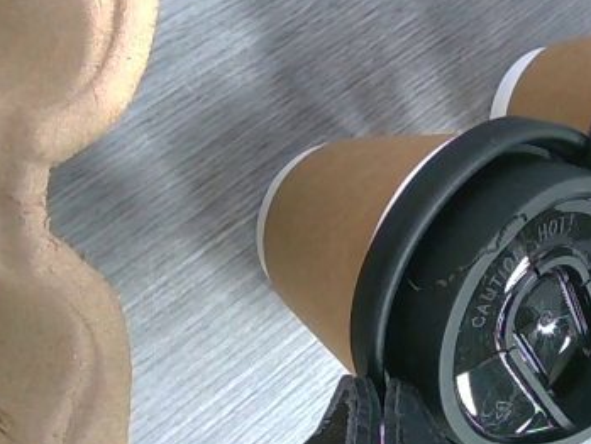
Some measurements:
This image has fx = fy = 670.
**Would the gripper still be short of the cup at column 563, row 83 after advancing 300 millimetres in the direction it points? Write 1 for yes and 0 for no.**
0

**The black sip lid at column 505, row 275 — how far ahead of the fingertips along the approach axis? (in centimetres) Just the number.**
1.4

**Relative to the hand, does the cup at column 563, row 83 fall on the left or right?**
right

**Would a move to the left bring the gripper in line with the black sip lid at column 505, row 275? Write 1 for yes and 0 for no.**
0

